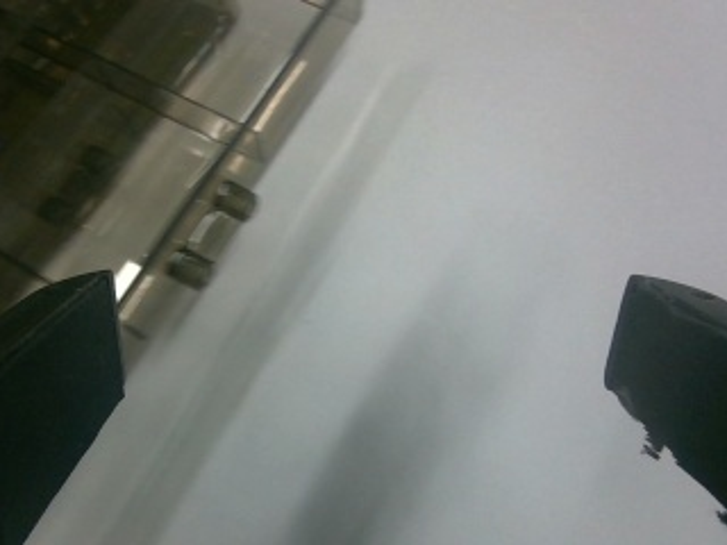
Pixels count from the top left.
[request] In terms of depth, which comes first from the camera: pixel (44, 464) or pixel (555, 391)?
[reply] Pixel (44, 464)
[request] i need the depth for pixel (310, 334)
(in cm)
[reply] Approx. 18.4cm
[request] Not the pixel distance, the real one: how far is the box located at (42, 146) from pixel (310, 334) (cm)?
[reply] Approx. 11.7cm
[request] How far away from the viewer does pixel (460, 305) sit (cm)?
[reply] Approx. 19.1cm
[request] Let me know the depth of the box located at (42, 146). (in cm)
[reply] Approx. 16.3cm
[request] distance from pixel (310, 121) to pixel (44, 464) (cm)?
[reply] Approx. 18.1cm
